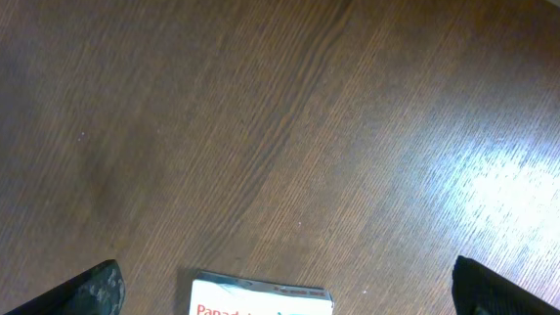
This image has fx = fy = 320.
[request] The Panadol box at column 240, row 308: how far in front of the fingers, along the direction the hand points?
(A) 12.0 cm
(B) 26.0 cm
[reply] A
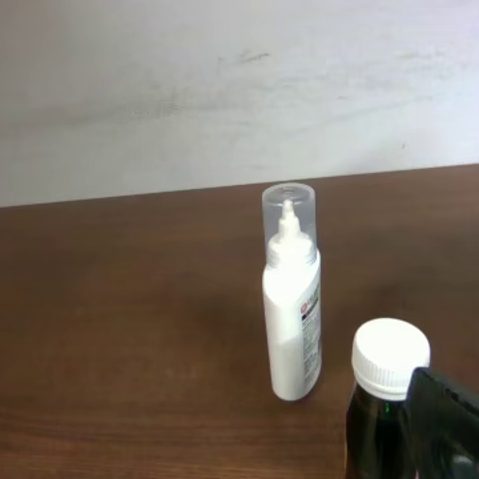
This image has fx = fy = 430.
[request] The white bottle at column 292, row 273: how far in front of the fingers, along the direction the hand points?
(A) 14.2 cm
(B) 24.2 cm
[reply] A
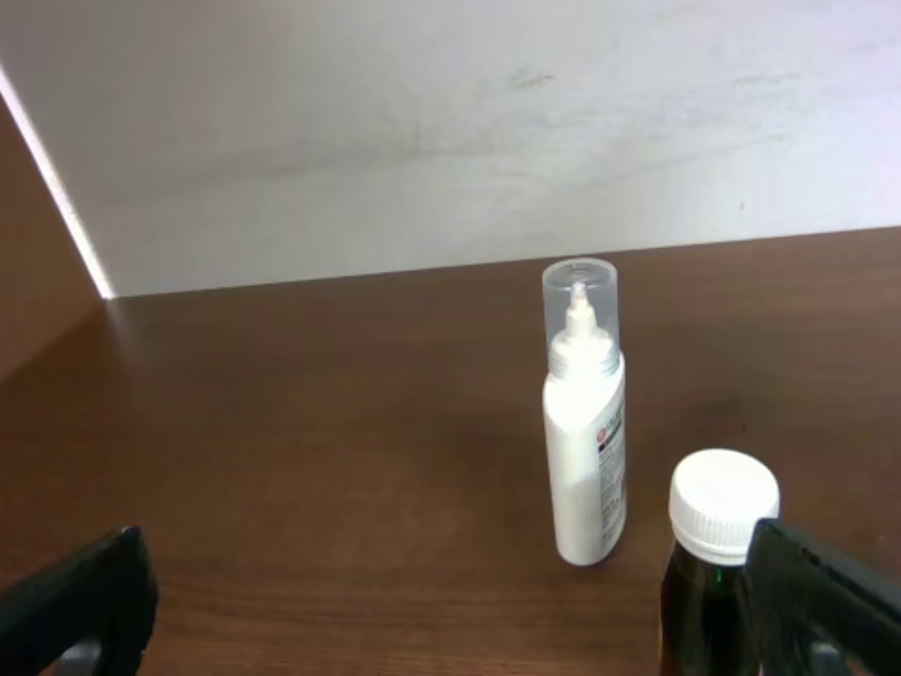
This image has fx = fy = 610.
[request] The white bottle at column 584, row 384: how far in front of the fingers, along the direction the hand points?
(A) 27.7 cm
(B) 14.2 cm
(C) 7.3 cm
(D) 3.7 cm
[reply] B
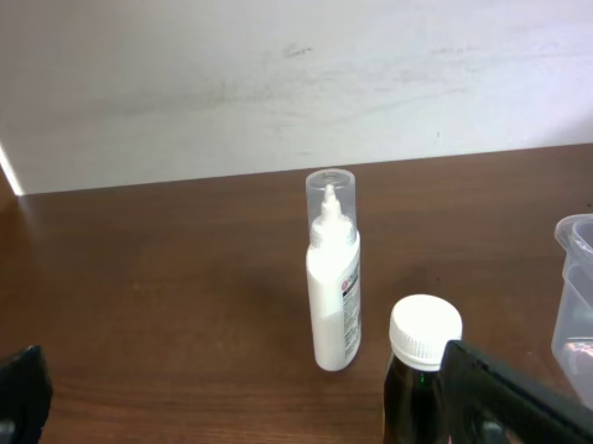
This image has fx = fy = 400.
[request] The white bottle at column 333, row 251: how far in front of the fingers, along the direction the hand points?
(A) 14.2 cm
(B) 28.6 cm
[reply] A
